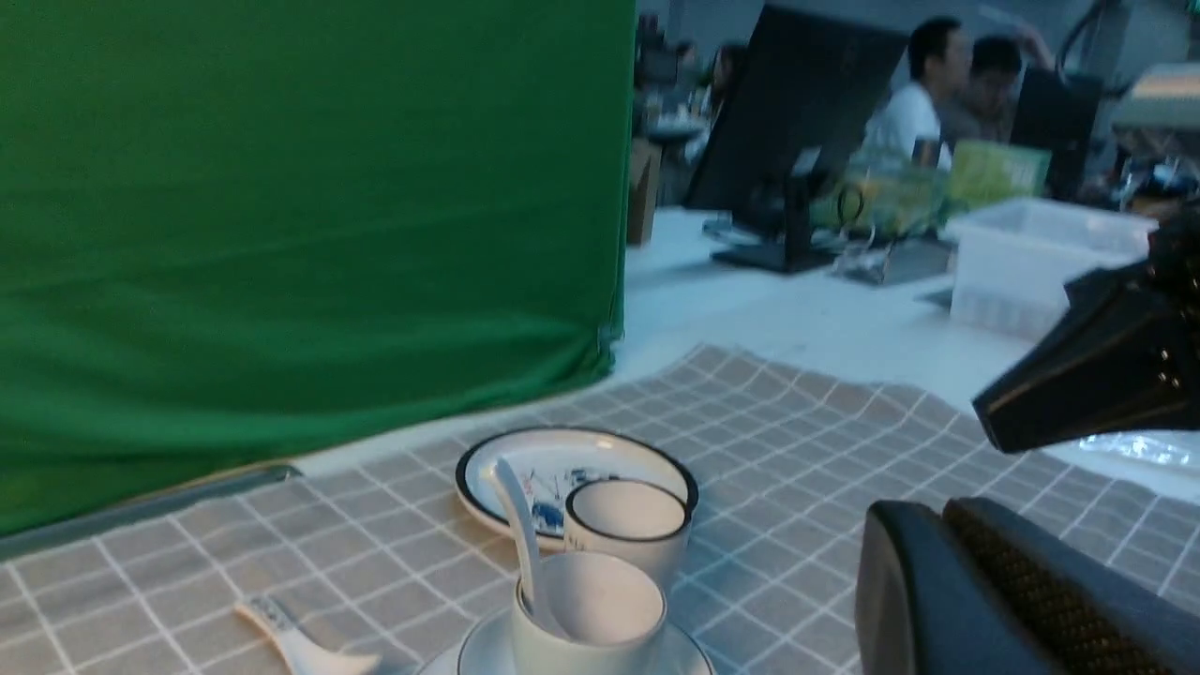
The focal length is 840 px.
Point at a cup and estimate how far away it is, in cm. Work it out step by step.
Position in the image: (606, 598)
Opposite edges: (512, 613), (666, 613)
Apparent size = 666 − 512 = 154 px
Actual size ≈ 7.2 cm
Distance from the camera = focal length × actual size / apparent size = 840 × 7.2 / 154 = 39.3 cm
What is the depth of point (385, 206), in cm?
71.1
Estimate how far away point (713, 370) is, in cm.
99.9
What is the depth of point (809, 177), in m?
1.738
